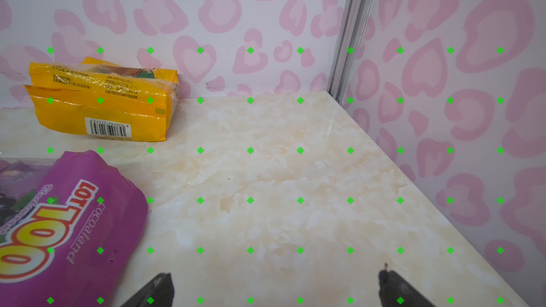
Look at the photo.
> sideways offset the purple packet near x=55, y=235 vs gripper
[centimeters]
13.4 cm left, more or less.
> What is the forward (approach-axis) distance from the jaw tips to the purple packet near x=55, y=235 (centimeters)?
Close to 3.8 cm.
